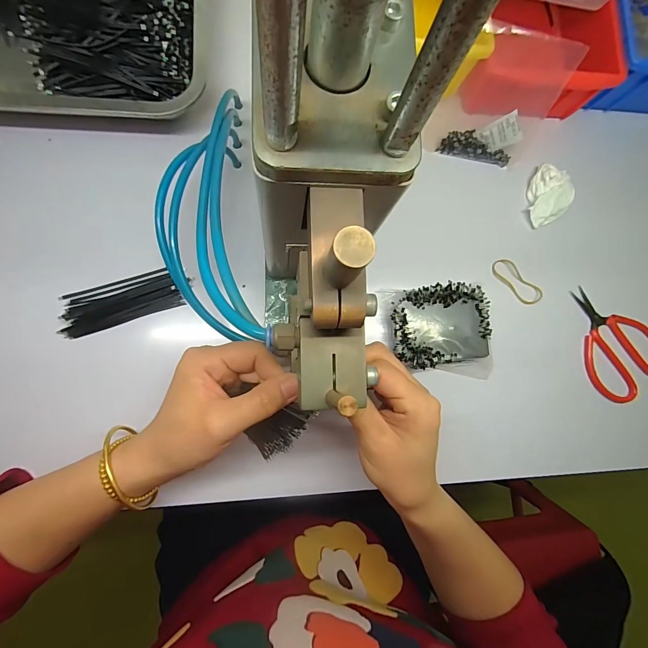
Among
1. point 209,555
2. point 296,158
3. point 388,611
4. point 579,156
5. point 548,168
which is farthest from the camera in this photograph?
point 579,156

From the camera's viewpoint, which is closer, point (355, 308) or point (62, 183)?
point (355, 308)

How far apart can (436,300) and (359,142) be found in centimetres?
20.3

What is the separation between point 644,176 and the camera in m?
0.455

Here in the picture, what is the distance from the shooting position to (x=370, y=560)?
1.248ft

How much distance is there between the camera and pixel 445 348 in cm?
30.9

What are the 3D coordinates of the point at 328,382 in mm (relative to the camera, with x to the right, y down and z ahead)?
(2, 26, 155)

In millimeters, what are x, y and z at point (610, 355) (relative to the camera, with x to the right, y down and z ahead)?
(285, 32, 346)

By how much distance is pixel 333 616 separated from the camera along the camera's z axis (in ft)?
0.826

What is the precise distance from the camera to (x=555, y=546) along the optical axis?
2.506 ft

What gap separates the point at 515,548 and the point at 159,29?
110.0cm

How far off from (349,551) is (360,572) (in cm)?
2.2

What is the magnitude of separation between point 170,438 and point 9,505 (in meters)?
0.121

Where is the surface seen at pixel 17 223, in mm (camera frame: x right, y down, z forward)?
(-451, -148, 514)

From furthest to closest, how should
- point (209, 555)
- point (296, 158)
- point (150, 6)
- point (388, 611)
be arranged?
point (209, 555)
point (388, 611)
point (150, 6)
point (296, 158)

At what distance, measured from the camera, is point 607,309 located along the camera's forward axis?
1.735 feet

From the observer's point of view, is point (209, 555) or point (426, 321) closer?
point (426, 321)

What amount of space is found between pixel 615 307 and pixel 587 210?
154 millimetres

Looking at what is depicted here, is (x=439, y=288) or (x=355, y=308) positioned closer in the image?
(x=355, y=308)

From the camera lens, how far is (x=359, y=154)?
133 mm

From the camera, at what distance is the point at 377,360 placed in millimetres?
234

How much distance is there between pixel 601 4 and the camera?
31.2 cm
